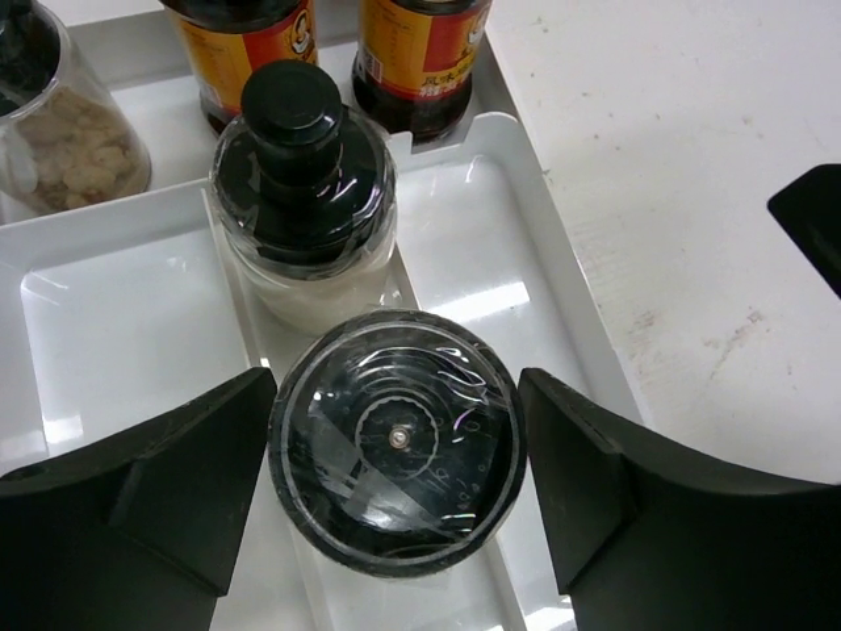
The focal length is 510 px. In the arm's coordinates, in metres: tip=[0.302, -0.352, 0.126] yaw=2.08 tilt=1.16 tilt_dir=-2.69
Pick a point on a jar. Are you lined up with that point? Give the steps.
Jar: at (71, 151)
Where the gripper would land, going straight down: (394, 379)
Offset right in the picture ~ -0.130 m
Offset up in the picture ~ 0.101 m
Picture right, in the arm's axes = (cos(yaw), sin(yaw)) = (cos(2.08), sin(2.08)) = (-0.487, 0.873)
Picture up, in the arm's axes = (-sin(yaw), cos(yaw)) = (-0.873, -0.487)
Move = offset right * picture right + offset up * picture up = -0.130 * (-0.487, 0.873) + 0.101 * (-0.873, -0.487) = (-0.025, -0.163) m
Target = tip + move = (0.302, -0.352) + (-0.025, -0.163) = (0.277, -0.515) m
Length of the move = sqrt((-0.025)**2 + (-0.163)**2) = 0.165 m
Lined up (within 0.02 m)? 0.165 >= 0.02, so no
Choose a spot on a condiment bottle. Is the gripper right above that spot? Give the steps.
Condiment bottle: at (302, 176)
Where the gripper would land, going straight down: (394, 379)
Offset right in the picture ~ -0.028 m
Offset up in the picture ~ 0.052 m
Picture right, in the arm's axes = (cos(yaw), sin(yaw)) = (cos(2.08), sin(2.08)) = (-0.487, 0.873)
Picture up, in the arm's axes = (-sin(yaw), cos(yaw)) = (-0.873, -0.487)
Move = offset right * picture right + offset up * picture up = -0.028 * (-0.487, 0.873) + 0.052 * (-0.873, -0.487) = (-0.032, -0.050) m
Target = tip + move = (0.302, -0.352) + (-0.032, -0.050) = (0.270, -0.402) m
Length of the move = sqrt((-0.032)**2 + (-0.050)**2) = 0.059 m
Lined up (within 0.02 m)? 0.059 >= 0.02, so no
